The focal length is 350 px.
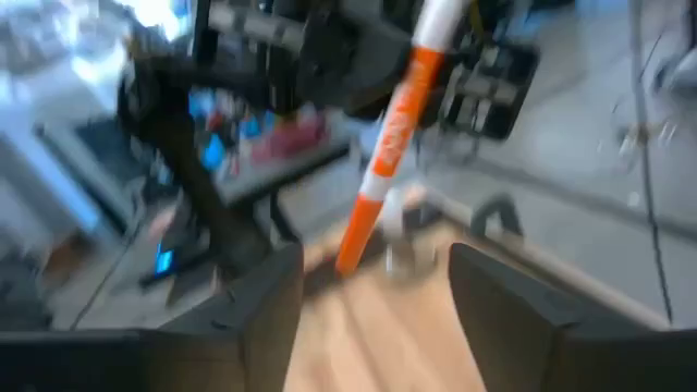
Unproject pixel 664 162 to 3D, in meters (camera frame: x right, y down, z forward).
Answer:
(1.636, -0.181, 1.789)

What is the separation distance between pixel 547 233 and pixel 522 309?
1908mm

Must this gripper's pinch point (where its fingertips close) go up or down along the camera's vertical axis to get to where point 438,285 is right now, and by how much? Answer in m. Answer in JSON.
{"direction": "down", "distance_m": 0.113}

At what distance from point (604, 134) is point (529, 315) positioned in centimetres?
274.5

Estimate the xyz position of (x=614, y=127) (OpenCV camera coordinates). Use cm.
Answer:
(173.4, -45.1, 224.8)

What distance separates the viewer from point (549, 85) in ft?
10.748

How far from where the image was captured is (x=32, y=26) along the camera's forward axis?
3.934 meters

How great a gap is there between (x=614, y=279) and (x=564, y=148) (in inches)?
47.11

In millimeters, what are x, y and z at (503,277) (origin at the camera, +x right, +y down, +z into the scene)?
(36, 18, 81)

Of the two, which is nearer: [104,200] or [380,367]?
[380,367]

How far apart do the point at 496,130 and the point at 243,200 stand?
735 millimetres

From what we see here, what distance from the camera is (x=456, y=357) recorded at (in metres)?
0.418

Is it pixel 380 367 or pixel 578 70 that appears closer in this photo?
pixel 380 367

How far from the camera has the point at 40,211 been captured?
14.265 feet

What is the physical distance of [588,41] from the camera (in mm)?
3727

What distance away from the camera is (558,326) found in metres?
0.061

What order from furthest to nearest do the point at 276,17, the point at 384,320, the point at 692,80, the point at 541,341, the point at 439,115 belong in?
the point at 692,80
the point at 384,320
the point at 439,115
the point at 276,17
the point at 541,341

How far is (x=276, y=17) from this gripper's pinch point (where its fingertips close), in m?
0.148

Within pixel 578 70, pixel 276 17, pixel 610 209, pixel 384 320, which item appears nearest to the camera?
pixel 276 17

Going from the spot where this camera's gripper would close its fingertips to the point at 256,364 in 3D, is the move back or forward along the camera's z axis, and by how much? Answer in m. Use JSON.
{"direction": "back", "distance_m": 0.046}

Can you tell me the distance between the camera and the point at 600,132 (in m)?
2.267

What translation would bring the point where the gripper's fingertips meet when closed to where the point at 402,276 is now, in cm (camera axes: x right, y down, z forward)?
(8.0, 10.6, 45.6)

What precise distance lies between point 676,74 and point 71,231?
20.822 ft

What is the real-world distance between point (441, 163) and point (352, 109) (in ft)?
9.197

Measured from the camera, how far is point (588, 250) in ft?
5.002

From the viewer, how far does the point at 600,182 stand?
1869 millimetres
